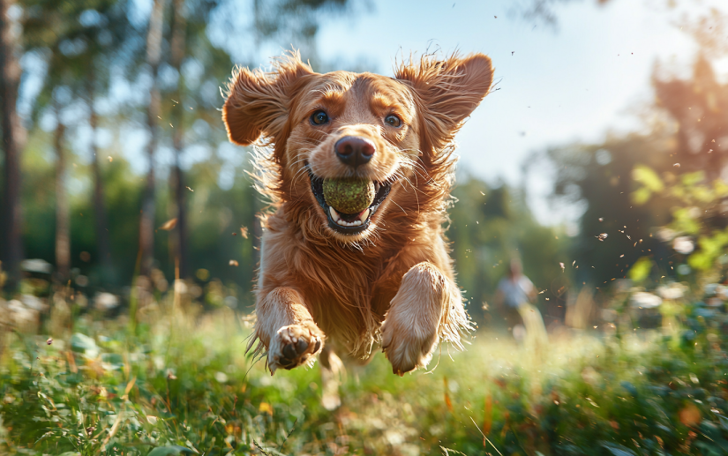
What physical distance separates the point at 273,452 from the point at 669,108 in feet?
14.7

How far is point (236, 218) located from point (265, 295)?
26334 mm

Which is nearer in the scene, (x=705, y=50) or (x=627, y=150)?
(x=705, y=50)

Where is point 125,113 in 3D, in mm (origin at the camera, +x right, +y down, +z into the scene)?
(-7343, -3536, 11750)

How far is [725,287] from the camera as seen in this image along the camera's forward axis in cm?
240

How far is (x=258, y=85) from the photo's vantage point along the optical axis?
2.98 m

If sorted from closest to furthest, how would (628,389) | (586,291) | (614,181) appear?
1. (628,389)
2. (614,181)
3. (586,291)

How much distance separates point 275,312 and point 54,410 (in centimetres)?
132

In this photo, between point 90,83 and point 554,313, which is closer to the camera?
point 554,313

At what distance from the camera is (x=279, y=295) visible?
2.13 meters

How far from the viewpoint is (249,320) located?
10.2 feet

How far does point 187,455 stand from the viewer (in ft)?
6.52

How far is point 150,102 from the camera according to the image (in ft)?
30.5

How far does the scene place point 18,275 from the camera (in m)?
6.58

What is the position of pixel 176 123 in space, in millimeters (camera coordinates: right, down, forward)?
(-5523, -3086, 11203)

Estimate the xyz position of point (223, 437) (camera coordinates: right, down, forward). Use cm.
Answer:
(-84, 126, 229)

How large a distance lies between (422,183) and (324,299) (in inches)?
42.4

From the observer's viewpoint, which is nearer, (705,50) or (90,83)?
(705,50)

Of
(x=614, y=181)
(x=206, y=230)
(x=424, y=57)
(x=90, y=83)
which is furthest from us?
(x=206, y=230)

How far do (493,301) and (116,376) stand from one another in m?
7.49

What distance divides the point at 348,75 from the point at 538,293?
213cm

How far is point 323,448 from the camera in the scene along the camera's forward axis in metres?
2.80

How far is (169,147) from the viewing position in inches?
460
